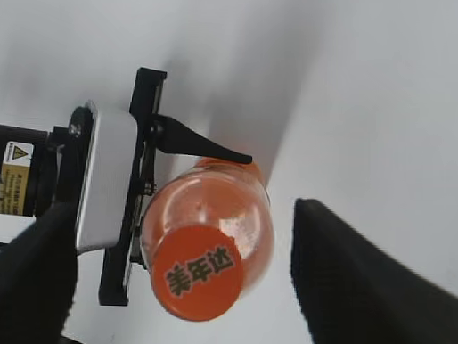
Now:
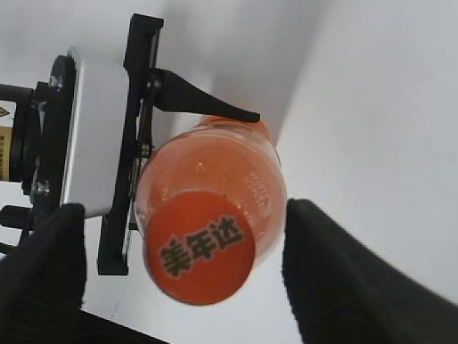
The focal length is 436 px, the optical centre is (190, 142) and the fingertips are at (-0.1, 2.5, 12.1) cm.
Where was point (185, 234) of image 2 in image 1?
[186, 261]
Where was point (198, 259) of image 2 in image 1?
[196, 282]
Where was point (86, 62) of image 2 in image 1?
[102, 113]
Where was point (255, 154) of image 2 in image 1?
[246, 194]
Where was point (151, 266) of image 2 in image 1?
[158, 287]
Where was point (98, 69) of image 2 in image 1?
[111, 119]
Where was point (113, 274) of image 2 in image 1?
[114, 304]
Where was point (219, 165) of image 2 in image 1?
[215, 203]
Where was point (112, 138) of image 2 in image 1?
[122, 178]
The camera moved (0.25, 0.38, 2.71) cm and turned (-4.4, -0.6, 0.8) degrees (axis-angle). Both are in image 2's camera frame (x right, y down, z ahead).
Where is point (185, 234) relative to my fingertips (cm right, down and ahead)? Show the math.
Same point in image 1: (186, 261)
Lens distortion: small
Corrected for the turn = (186, 261) rotated by (4.4, 0.6, -0.8) degrees = (192, 226)
Shift in y = 226 - 234 = -8 px, too small to triangulate
Estimated depth ~ 11.3 cm
Right of the camera = (x - centre x) * depth / focal length = (185 - 190) * 11.3 / 436 = -0.1 cm
Down from the camera = (y - centre y) * depth / focal length = (234 - 142) * 11.3 / 436 = 2.4 cm
Offset = (right, down, depth) - fingertips = (-0.1, 2.4, 11.3) - (-0.1, 2.5, 12.1) = (0.0, -0.1, -0.8) cm
Between the fingers? yes
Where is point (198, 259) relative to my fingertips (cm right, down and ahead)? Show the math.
Same point in image 1: (196, 282)
Lens distortion: small, but there's too little parallax to triangulate reliably
Estimated depth ~ 11.3 cm
Right of the camera = (x - centre x) * depth / focal length = (198 - 190) * 11.3 / 436 = 0.2 cm
Down from the camera = (y - centre y) * depth / focal length = (259 - 142) * 11.3 / 436 = 3.0 cm
Offset = (right, down, depth) - fingertips = (0.2, 3.0, 11.3) - (-0.1, 2.5, 12.1) = (0.3, 0.5, -0.8) cm
Between the fingers? yes
